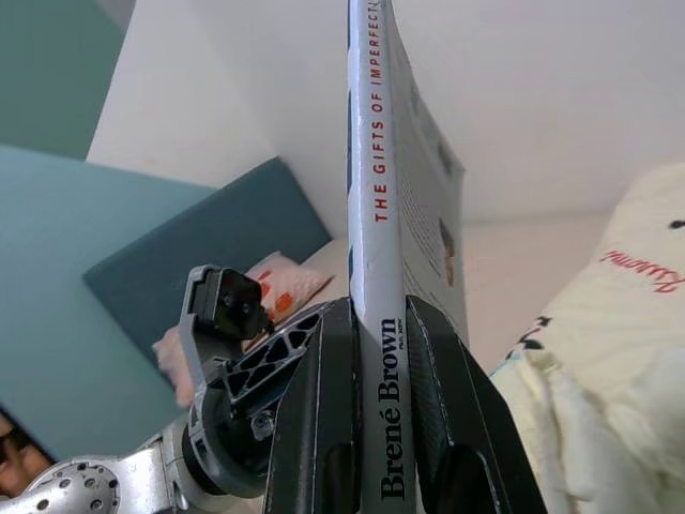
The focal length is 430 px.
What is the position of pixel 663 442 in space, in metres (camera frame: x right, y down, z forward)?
(0.308, 0.182, 0.411)

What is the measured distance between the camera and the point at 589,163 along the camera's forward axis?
0.88 metres

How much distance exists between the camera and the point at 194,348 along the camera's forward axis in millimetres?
243

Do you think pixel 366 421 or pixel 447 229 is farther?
pixel 447 229

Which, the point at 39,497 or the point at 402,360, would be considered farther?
the point at 39,497

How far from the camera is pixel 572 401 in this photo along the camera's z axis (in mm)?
460

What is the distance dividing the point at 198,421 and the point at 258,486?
0.139 ft

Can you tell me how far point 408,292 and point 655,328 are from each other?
2.220 feet

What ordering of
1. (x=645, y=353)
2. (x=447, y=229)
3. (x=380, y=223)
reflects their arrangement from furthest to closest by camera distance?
(x=645, y=353) > (x=447, y=229) > (x=380, y=223)

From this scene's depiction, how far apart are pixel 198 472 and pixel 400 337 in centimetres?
18.1

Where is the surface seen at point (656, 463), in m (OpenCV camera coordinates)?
(0.298, 0.199, 0.406)

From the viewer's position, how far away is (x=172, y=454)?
226 mm

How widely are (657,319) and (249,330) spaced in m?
0.63

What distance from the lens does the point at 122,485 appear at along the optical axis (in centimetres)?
23.7

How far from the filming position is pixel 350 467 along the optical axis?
64 mm

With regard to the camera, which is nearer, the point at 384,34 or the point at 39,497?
the point at 384,34

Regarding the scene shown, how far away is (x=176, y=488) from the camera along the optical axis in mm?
227

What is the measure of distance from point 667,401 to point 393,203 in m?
0.51

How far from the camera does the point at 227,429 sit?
0.677ft

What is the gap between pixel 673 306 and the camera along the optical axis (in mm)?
629

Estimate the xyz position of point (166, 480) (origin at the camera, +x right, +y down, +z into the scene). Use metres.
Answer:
(-0.095, 0.123, 0.232)

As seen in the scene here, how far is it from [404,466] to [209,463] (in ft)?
0.51

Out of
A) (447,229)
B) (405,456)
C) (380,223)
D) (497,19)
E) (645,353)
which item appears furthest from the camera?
(497,19)
